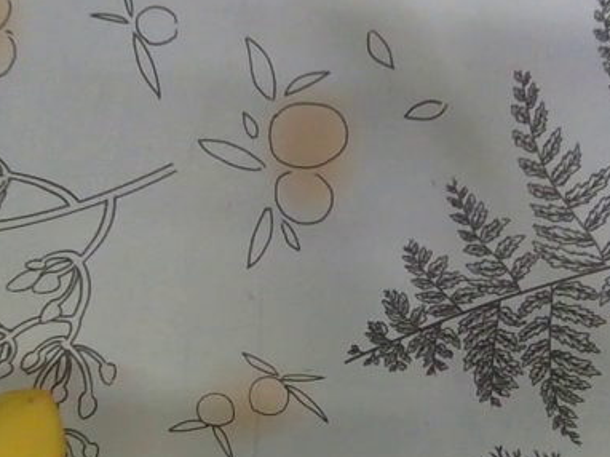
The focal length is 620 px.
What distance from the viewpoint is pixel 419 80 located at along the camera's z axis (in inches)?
3.90

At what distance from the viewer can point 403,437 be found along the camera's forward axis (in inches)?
4.13

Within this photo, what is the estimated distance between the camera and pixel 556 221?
0.10m

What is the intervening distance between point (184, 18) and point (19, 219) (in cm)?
4.3

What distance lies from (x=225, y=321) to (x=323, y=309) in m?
0.02

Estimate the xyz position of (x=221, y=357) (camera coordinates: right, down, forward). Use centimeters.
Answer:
(-1.4, 2.1, 10.6)

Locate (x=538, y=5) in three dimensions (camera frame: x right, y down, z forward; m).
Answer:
(0.038, -0.036, 0.096)

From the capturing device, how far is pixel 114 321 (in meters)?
0.11

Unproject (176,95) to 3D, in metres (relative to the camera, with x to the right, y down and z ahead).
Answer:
(-0.021, -0.022, 0.102)

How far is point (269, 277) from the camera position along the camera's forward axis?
104 millimetres

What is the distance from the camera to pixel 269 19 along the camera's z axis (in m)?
0.10

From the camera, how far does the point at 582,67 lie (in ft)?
0.32

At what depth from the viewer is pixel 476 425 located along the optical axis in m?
0.10

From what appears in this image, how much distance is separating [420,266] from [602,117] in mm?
39

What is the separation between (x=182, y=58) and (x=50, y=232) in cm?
3.6

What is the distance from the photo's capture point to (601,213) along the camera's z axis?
9.9 cm

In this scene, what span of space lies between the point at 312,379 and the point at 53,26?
0.236 ft

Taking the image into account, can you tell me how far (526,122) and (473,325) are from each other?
3.4 cm
